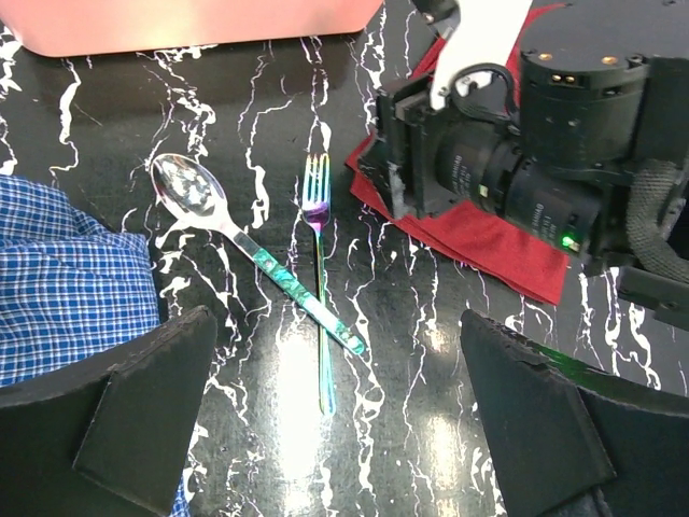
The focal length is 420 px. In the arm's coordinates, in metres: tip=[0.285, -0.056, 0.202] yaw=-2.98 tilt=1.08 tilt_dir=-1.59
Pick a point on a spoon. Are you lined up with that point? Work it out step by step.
Spoon: pixel (187, 189)
Spot straight below the gripper: (262, 328)
Error right in the image ≈ -0.062 m
Error up in the image ≈ 0.097 m
Image right, in the arm's axes = (cos(yaw), sin(yaw)) = (cos(-2.98), sin(-2.98)) = (-0.987, -0.161)
Image up, in the arm's axes = (-sin(yaw), cos(yaw)) = (0.161, -0.987)
Move = error right * image right + error up * image up = -0.062 * (-0.987, -0.161) + 0.097 * (0.161, -0.987) = (0.077, -0.086) m
New position = tip + move = (0.285, -0.056) + (0.077, -0.086) = (0.362, -0.142) m
Length of the move = sqrt(0.077^2 + (-0.086)^2) = 0.115 m
Lined up (within 0.02 m)? 0.115 >= 0.02, so no
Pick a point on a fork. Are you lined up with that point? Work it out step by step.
Fork: pixel (317, 171)
Spot straight below the gripper: (262, 328)
Error right in the image ≈ 0.039 m
Error up in the image ≈ 0.133 m
Image right, in the arm's axes = (cos(yaw), sin(yaw)) = (cos(-2.98), sin(-2.98)) = (-0.987, -0.161)
Image up, in the arm's axes = (-sin(yaw), cos(yaw)) = (0.161, -0.987)
Move = error right * image right + error up * image up = 0.039 * (-0.987, -0.161) + 0.133 * (0.161, -0.987) = (-0.017, -0.138) m
New position = tip + move = (0.285, -0.056) + (-0.017, -0.138) = (0.268, -0.194) m
Length of the move = sqrt((-0.017)^2 + (-0.138)^2) = 0.139 m
Lined up (within 0.02 m)? 0.139 >= 0.02, so no
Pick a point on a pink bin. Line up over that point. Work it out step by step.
Pink bin: pixel (66, 27)
Spot straight below the gripper: (262, 328)
Error right in the image ≈ -0.145 m
Error up in the image ≈ 0.192 m
Image right, in the arm's axes = (cos(yaw), sin(yaw)) = (cos(-2.98), sin(-2.98)) = (-0.987, -0.161)
Image up, in the arm's axes = (-sin(yaw), cos(yaw)) = (0.161, -0.987)
Move = error right * image right + error up * image up = -0.145 * (-0.987, -0.161) + 0.192 * (0.161, -0.987) = (0.174, -0.166) m
New position = tip + move = (0.285, -0.056) + (0.174, -0.166) = (0.459, -0.222) m
Length of the move = sqrt(0.174^2 + (-0.166)^2) = 0.240 m
Lined up to begin with (within 0.02 m)? 0.240 >= 0.02, so no
